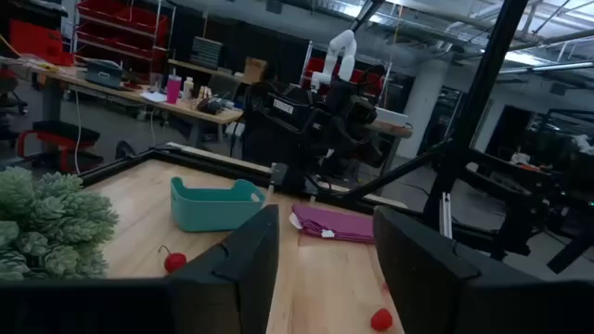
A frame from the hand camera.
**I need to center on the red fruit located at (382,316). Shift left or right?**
right

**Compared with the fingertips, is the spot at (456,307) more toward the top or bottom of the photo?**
Bottom

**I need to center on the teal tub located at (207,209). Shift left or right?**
left

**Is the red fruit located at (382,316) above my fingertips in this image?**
No

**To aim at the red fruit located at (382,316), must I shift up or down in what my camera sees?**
down

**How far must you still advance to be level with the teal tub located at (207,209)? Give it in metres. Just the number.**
0.305

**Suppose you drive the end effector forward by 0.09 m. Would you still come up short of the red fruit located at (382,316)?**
Yes

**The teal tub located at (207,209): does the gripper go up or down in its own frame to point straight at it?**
down

